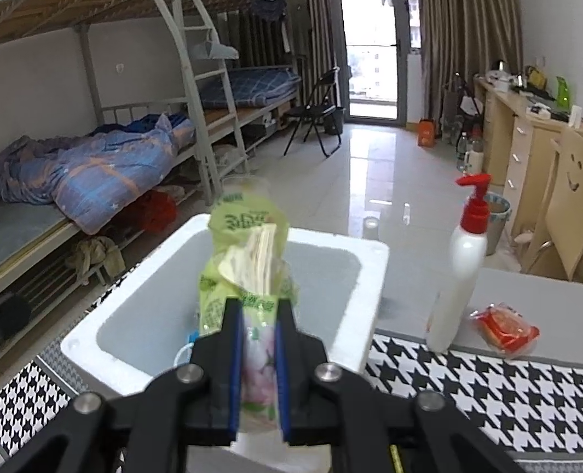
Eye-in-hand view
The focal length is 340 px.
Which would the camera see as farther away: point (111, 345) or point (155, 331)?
point (155, 331)
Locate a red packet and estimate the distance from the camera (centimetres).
(504, 329), 33.0 centimeters
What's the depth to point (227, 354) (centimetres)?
8.7
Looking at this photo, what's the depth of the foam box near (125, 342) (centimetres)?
21.0
